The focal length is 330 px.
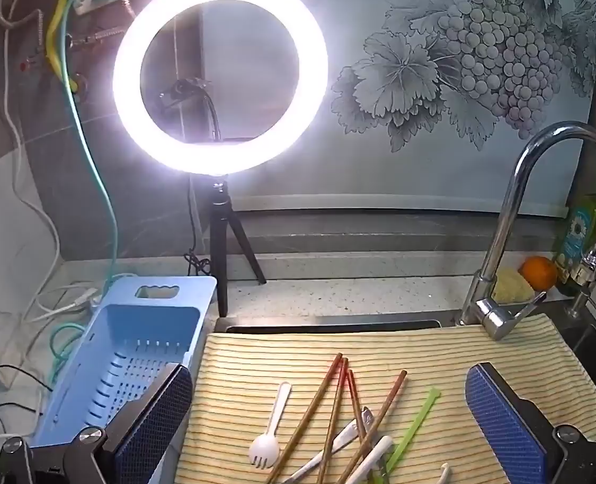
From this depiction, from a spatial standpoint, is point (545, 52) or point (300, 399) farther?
point (545, 52)

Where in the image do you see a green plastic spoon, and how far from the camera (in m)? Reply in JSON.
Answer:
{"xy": [416, 429], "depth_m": 0.291}

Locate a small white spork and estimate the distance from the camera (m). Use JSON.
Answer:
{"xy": [267, 440], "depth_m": 0.296}

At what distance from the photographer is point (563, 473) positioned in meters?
0.039

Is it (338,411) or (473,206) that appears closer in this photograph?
(338,411)

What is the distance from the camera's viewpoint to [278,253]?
1.874 feet

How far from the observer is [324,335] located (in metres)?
0.415

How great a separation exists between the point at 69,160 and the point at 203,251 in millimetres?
318

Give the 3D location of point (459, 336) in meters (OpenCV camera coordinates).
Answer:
(0.224, 0.130, 0.400)

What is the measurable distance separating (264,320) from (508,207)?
391 mm

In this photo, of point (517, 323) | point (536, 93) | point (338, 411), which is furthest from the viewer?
point (536, 93)

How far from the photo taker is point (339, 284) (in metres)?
0.569

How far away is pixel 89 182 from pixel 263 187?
32.8cm

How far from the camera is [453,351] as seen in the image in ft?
1.236

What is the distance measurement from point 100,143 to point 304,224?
1.293 ft

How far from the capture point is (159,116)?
405 millimetres

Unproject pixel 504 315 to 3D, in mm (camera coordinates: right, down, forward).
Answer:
(286, 98, 380)

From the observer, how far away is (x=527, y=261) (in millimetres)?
535

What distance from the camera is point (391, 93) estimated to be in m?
0.477
